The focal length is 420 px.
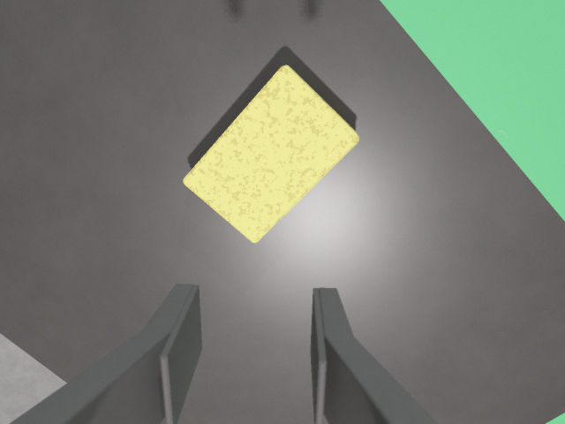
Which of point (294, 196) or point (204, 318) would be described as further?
point (204, 318)

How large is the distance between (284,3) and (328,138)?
98 millimetres

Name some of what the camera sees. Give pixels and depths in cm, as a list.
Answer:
- sponge (271, 155): 30.5 cm

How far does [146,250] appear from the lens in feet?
1.214

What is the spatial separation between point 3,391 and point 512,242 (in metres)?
1.455

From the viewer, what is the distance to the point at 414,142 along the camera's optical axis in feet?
1.062

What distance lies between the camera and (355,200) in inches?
13.48

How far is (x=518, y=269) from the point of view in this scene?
35.4 cm

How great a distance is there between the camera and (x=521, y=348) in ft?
1.248

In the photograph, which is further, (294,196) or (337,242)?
(337,242)

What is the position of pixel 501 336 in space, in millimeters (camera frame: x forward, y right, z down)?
(377, 195, 111)

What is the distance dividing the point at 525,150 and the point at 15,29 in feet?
1.283

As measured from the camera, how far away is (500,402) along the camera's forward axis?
1.319ft

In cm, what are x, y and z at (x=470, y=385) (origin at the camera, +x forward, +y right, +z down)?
(39.8, 17.6, 16.2)

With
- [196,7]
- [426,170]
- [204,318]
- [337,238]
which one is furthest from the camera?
[204,318]

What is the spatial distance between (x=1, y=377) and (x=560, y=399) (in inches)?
55.33

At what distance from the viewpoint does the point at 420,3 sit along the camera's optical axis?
11.46 inches

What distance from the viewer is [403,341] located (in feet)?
1.265
